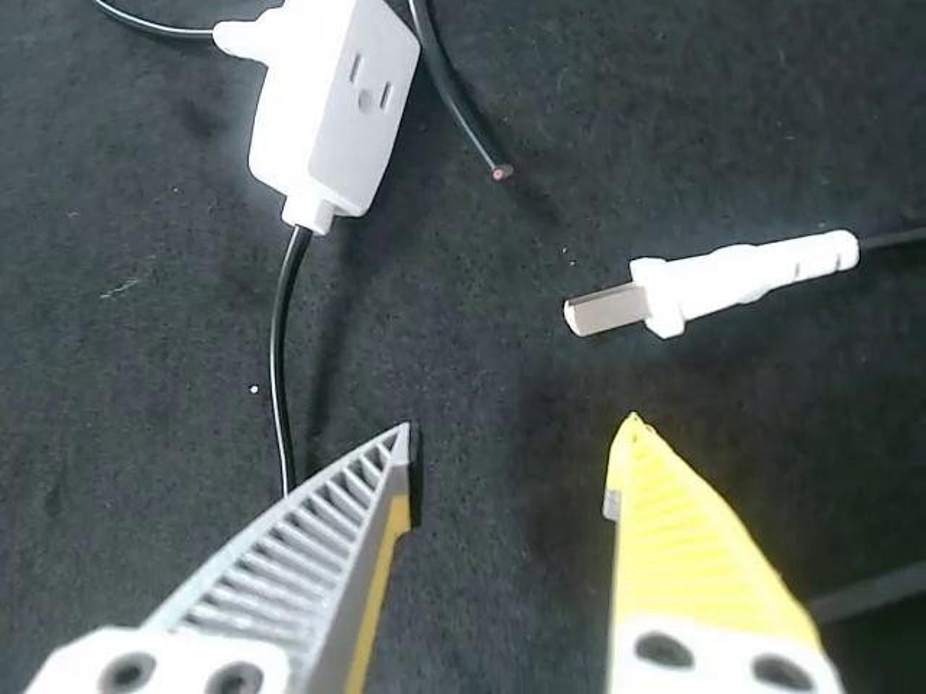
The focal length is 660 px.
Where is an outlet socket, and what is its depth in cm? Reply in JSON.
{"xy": [326, 100], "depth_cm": 14.8}
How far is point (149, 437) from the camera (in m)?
0.185
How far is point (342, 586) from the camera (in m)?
0.088
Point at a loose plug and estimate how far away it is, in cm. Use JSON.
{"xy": [711, 284], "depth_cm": 12.7}
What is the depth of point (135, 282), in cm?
19.6
